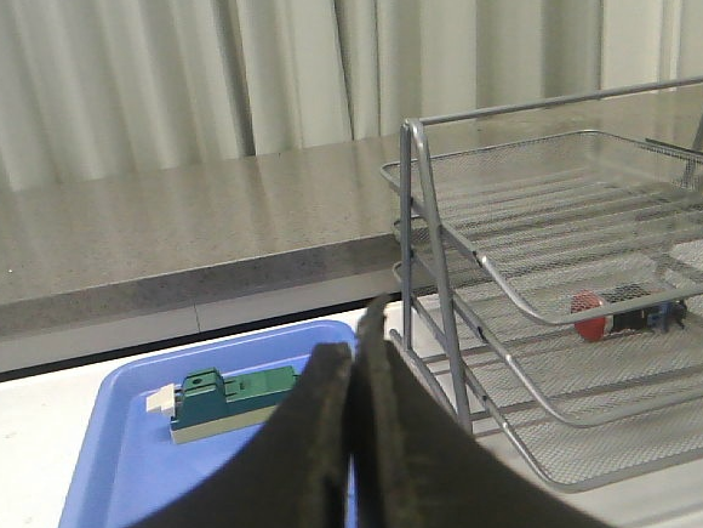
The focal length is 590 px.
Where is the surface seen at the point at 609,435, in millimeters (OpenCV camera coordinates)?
(203, 135, 478)

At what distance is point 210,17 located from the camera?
3.707ft

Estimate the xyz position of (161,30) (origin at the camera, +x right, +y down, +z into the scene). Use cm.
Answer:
(-36.7, -45.1, 114.3)

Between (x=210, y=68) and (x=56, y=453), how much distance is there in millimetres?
829

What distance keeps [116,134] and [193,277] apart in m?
0.646

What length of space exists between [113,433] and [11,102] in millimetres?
851

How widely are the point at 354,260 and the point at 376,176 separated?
0.294 metres

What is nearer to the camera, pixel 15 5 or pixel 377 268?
pixel 377 268

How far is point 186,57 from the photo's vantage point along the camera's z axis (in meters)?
1.177

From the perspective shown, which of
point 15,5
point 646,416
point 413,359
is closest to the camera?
point 646,416

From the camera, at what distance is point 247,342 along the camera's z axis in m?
0.654

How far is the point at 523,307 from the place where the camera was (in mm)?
374

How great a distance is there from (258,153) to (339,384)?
1195 mm

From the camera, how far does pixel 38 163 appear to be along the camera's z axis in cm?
118.7

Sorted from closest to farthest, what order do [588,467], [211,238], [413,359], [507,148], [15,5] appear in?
[588,467] < [413,359] < [507,148] < [211,238] < [15,5]

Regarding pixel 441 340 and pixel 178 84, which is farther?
pixel 178 84

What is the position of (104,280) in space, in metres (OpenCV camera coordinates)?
(-0.285, 0.019, 0.693)

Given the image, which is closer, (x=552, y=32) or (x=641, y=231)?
(x=641, y=231)

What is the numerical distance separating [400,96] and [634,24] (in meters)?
0.535

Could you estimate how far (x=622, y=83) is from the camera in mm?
1348

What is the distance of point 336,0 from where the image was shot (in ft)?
3.876

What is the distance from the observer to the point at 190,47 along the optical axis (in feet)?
3.824

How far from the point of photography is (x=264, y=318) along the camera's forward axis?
75.1cm
